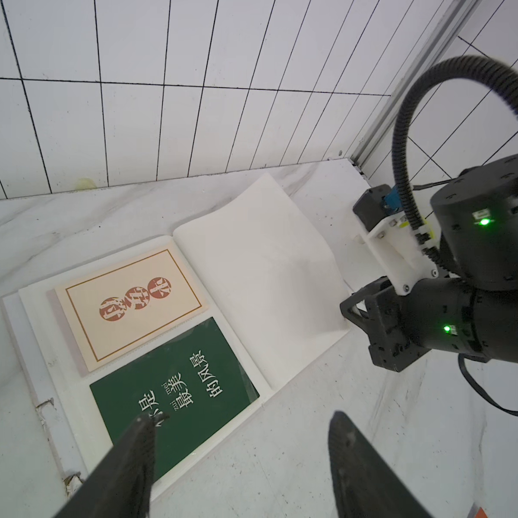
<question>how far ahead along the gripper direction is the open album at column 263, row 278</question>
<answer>Approximately 11 inches</answer>
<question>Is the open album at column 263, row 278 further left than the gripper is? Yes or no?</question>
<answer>No</answer>
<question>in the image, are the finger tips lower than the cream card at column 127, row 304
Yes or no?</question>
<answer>Yes</answer>
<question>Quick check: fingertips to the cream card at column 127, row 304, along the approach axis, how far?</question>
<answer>Approximately 8 inches</answer>
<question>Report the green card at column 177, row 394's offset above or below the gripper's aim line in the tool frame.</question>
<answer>6 inches down</answer>
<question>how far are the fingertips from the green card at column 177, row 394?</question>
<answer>Approximately 9 inches</answer>
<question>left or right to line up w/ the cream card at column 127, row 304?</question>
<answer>Left</answer>
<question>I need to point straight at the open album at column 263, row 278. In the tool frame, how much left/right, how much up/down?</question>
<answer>2 inches right and 5 inches down</answer>
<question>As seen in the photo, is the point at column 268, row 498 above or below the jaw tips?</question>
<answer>Below</answer>
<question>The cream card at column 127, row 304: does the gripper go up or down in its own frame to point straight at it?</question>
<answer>Down</answer>
